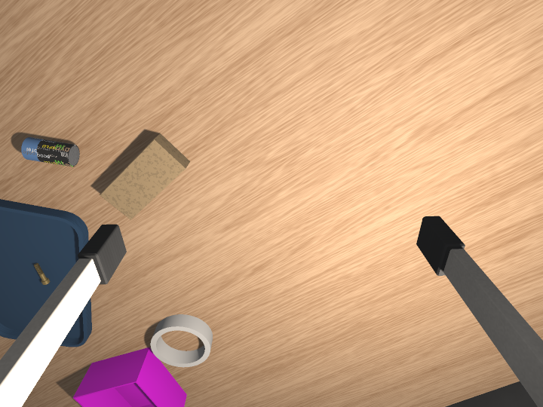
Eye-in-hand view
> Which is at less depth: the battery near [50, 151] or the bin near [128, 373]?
The battery.
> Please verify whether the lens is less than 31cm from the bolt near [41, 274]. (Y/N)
N.
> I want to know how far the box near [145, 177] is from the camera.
37.6cm.
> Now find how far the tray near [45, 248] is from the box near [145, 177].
20.3cm.
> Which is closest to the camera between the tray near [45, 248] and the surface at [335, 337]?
The tray near [45, 248].
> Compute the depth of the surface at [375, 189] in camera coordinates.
41.3cm.
